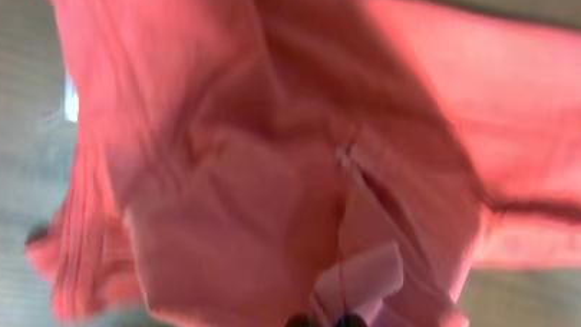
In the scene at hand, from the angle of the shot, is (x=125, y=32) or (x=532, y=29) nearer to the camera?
(x=125, y=32)

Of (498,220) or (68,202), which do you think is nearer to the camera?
(68,202)

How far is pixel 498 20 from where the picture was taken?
29.3 centimetres

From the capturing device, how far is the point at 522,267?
0.348m

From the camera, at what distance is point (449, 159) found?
0.986 ft

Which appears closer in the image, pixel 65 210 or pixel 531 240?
pixel 65 210

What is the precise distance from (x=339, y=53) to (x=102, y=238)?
0.173m

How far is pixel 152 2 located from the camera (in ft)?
0.796

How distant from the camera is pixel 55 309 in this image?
0.267 meters

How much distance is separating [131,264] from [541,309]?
314 millimetres

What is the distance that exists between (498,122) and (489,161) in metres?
0.027

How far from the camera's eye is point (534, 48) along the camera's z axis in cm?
30.2

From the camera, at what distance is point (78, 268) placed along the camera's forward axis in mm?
268

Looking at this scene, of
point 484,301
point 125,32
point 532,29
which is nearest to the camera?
point 125,32

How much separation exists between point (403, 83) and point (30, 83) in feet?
0.697

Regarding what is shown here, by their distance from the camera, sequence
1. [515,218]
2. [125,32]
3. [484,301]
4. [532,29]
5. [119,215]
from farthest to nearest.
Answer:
[484,301]
[515,218]
[532,29]
[119,215]
[125,32]

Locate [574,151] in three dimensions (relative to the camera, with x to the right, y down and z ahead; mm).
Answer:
(211, -9, 330)

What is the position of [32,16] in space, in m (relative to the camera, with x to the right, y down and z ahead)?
(-0.133, -0.076, 0.251)

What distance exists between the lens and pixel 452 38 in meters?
0.291

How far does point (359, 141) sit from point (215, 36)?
0.327 ft

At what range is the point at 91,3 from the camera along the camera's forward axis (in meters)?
0.236

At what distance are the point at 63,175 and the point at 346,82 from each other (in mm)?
172

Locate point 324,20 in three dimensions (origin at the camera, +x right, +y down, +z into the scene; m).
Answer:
(0.021, -0.084, 0.275)
